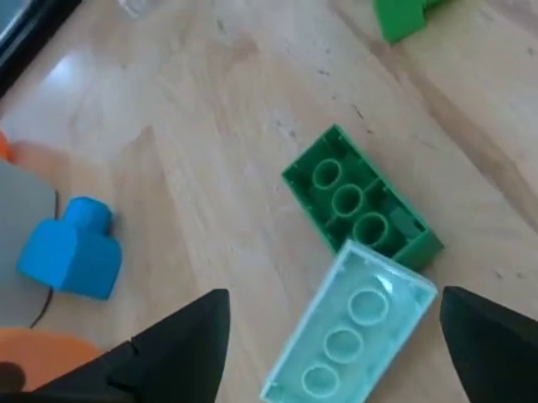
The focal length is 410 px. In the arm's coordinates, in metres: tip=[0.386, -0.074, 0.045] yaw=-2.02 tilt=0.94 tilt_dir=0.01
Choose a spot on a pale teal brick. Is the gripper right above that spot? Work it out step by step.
Pale teal brick: pixel (348, 339)
Going straight down, the gripper lands at: (371, 321)
Error right in the picture ≈ -0.009 m
Error up in the picture ≈ -0.004 m
Picture right, in the arm's axes = (cos(yaw), sin(yaw)) = (cos(-2.02), sin(-2.02)) = (-0.434, -0.901)
Picture up, in the arm's axes = (-sin(yaw), cos(yaw)) = (0.901, -0.434)
Move = error right · picture right + error up · picture up = -0.009 · (-0.434, -0.901) + (-0.004) · (0.901, -0.434) = (0.000, 0.010) m
Target = tip + move = (0.386, -0.074) + (0.000, 0.010) = (0.386, -0.064) m
Length of the move = √(0.000² + 0.010²) = 0.010 m
Lined up (within 0.02 m)? 0.010 < 0.02, so yes
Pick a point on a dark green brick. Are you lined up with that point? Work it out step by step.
Dark green brick: pixel (361, 215)
Going straight down, the gripper lands at: (371, 321)
Error right in the picture ≈ 0.000 m
Error up in the picture ≈ 0.039 m
Picture right, in the arm's axes = (cos(yaw), sin(yaw)) = (cos(-2.02), sin(-2.02)) = (-0.434, -0.901)
Picture up, in the arm's axes = (-sin(yaw), cos(yaw)) = (0.901, -0.434)
Move = error right · picture right + error up · picture up = 0.000 · (-0.434, -0.901) + 0.039 · (0.901, -0.434) = (0.035, -0.017) m
Target = tip + move = (0.386, -0.074) + (0.035, -0.017) = (0.421, -0.091) m
Length of the move = √(0.035² + (-0.017)²) = 0.039 m
Lined up (within 0.02 m)? 0.039 ≥ 0.02, so no
